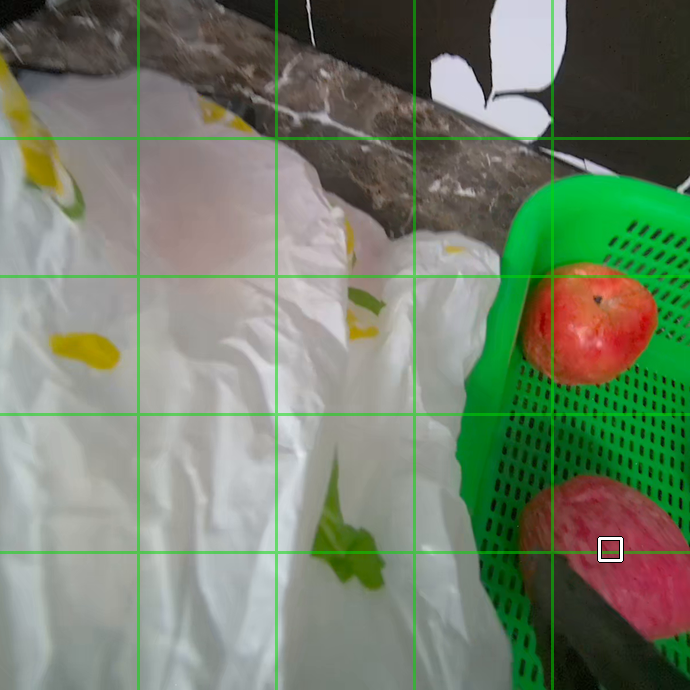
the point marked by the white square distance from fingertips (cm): 12.9
